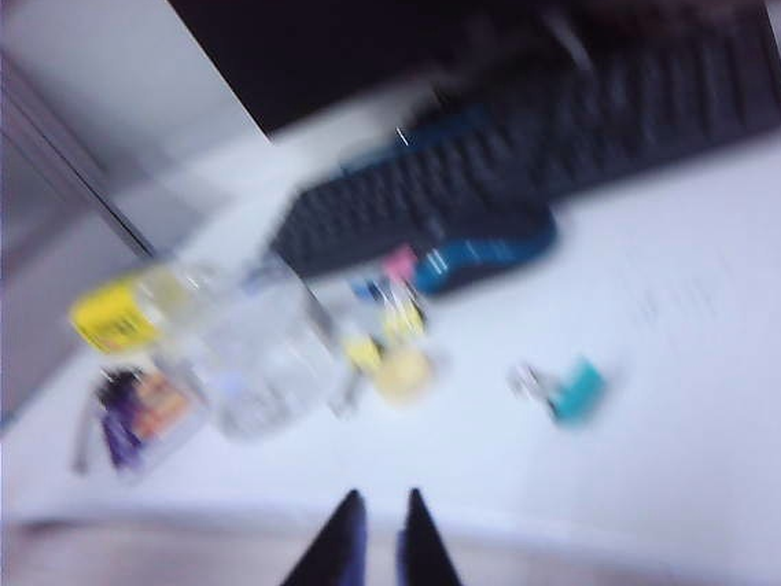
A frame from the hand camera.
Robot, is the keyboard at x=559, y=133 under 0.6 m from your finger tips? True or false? True.
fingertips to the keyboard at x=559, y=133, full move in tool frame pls 0.080 m to the right, 0.075 m down, 0.357 m forward.
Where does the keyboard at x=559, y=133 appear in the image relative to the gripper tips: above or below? Above.
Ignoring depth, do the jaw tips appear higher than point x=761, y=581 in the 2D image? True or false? True.
